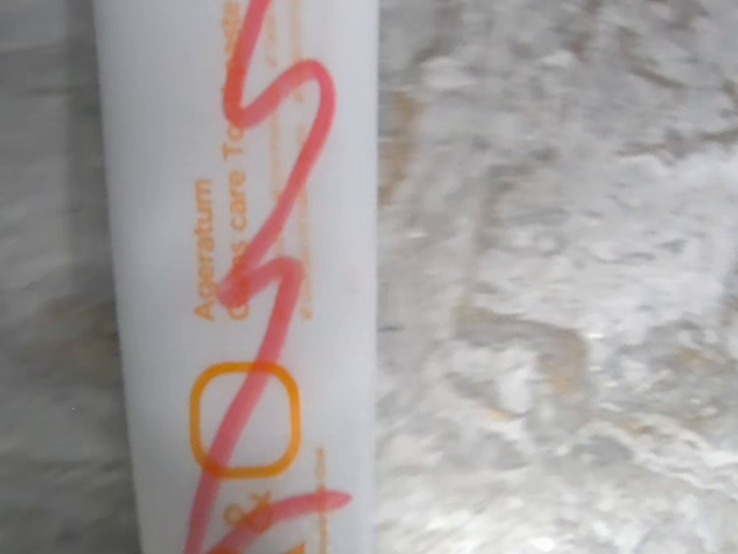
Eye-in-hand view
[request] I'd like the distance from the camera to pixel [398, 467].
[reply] 10.3 centimeters
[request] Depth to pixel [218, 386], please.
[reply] 7.1 centimeters
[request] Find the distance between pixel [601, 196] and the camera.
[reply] 11.4 centimeters
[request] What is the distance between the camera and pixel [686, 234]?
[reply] 11.8 centimeters
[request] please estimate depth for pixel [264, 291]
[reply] 7.2 centimeters
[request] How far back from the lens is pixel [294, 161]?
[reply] 7.4 centimeters
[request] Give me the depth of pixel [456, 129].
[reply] 10.9 centimeters
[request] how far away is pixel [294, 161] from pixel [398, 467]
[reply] 5.6 centimeters
